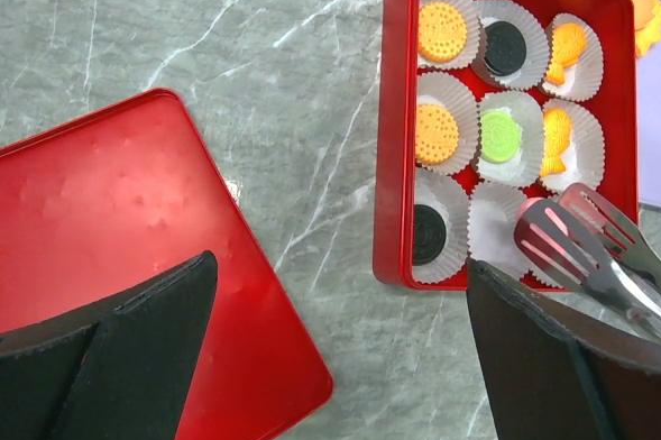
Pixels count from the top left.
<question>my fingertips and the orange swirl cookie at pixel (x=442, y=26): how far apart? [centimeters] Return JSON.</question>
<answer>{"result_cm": 28.1}</answer>
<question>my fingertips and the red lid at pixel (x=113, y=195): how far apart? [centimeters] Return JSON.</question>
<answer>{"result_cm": 21.1}</answer>
